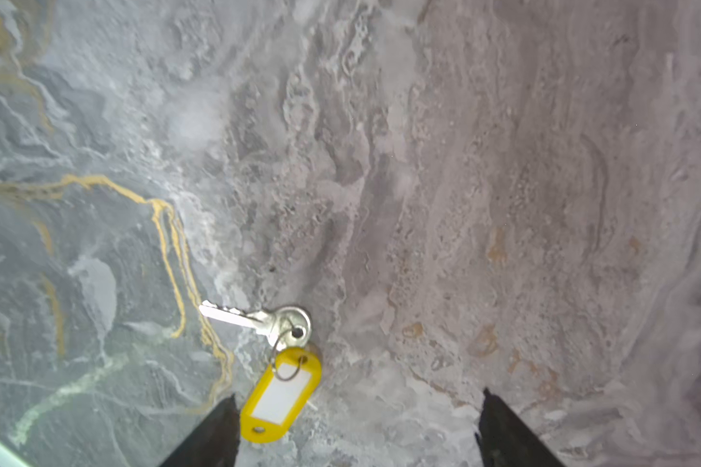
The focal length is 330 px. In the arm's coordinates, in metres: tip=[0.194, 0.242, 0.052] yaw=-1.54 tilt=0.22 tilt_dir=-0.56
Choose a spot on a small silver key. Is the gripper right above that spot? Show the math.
Small silver key: pixel (282, 326)
Where the gripper would land: (341, 329)
Offset right in the picture ≈ -0.023 m
Offset up in the picture ≈ 0.004 m
Picture right, in the arm's axes = (cos(yaw), sin(yaw)) = (cos(-1.54), sin(-1.54)) = (0.031, -1.000)
Picture up, in the arm's axes = (-sin(yaw), cos(yaw)) = (1.000, 0.031)
Move = offset right · picture right + offset up · picture up = -0.023 · (0.031, -1.000) + 0.004 · (1.000, 0.031) = (0.003, 0.023) m
Goal = tip + move = (0.194, 0.242) + (0.003, 0.023) = (0.197, 0.265) m
Distance to move = √(0.003² + 0.023²) = 0.023 m
Lined up (within 0.02 m)? 0.023 ≥ 0.02, so no
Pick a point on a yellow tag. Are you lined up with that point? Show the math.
Yellow tag: pixel (276, 402)
Where the gripper would land: (341, 329)
Offset right in the picture ≈ -0.028 m
Offset up in the picture ≈ -0.029 m
Picture right, in the arm's axes = (cos(yaw), sin(yaw)) = (cos(-1.54), sin(-1.54)) = (0.031, -1.000)
Picture up, in the arm's axes = (-sin(yaw), cos(yaw)) = (1.000, 0.031)
Move = offset right · picture right + offset up · picture up = -0.028 · (0.031, -1.000) + (-0.029) · (1.000, 0.031) = (-0.030, 0.027) m
Goal = tip + move = (0.194, 0.242) + (-0.030, 0.027) = (0.164, 0.269) m
Distance to move = √((-0.030)² + 0.027²) = 0.040 m
Lined up (within 0.02 m)? 0.040 ≥ 0.02, so no
